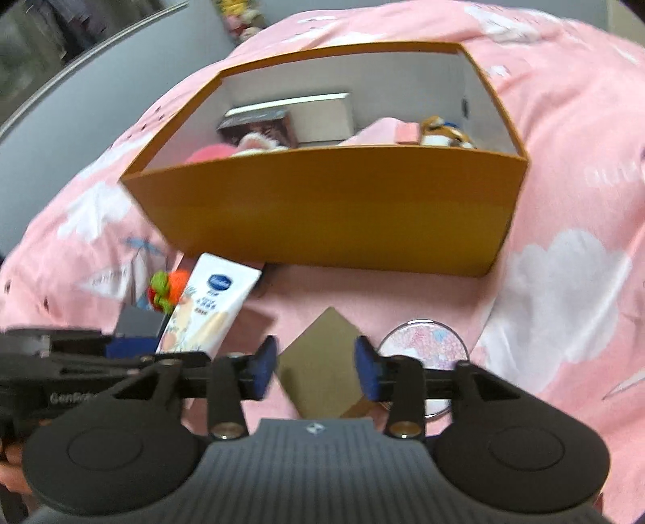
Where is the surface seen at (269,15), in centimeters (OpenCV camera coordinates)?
(-33.8, -180.5, 154.8)

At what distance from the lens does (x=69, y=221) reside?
0.983 feet

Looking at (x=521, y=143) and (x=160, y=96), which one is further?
(x=160, y=96)

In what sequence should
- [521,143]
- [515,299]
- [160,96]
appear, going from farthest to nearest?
[160,96], [515,299], [521,143]

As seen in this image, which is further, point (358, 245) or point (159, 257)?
point (159, 257)

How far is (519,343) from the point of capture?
6.83 inches

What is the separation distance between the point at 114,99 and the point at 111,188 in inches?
51.69

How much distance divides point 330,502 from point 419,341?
0.176 m

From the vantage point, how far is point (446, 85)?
264 millimetres

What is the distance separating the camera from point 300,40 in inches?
22.49

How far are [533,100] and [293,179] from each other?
0.827ft

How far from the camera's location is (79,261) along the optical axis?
0.833ft

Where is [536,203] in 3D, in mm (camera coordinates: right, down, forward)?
(169, -52, 184)

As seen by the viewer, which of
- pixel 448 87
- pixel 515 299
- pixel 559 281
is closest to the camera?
pixel 559 281

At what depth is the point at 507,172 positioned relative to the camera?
0.414 ft

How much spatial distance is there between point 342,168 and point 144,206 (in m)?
0.176

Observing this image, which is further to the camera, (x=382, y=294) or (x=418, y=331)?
(x=382, y=294)

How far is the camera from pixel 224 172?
0.175 meters

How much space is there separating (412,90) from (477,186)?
21.3cm

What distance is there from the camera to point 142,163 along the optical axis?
8.83 inches

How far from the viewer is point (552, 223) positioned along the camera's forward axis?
6.49 inches

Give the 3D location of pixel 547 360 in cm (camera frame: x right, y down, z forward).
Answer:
(15.4, 6.0, 15.2)

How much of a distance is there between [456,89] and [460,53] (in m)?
0.046
